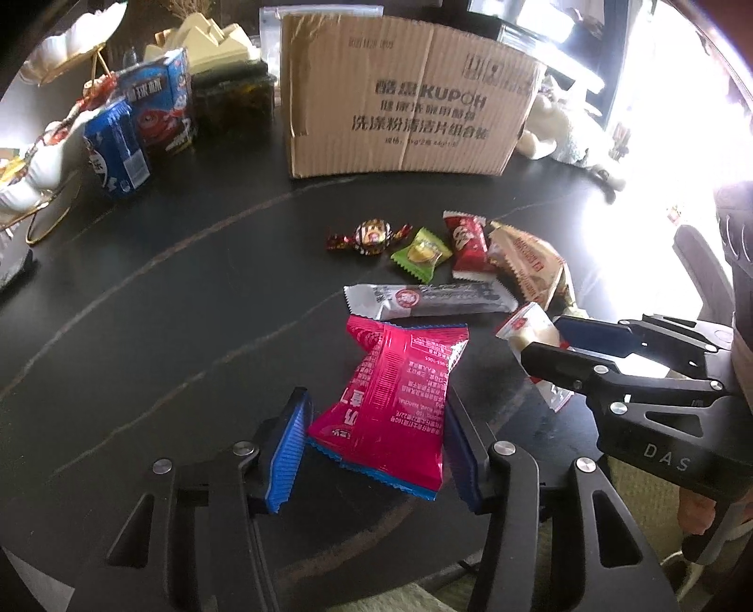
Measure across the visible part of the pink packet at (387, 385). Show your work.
Physical span ~ 5.7 cm
Opposite edges: (372, 469), (398, 326)
Span in pixels = sqrt((398 - 372)**2 + (469 - 326)**2) = 145 px
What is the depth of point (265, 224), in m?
0.21
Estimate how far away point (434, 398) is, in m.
0.11
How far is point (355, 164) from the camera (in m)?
0.23
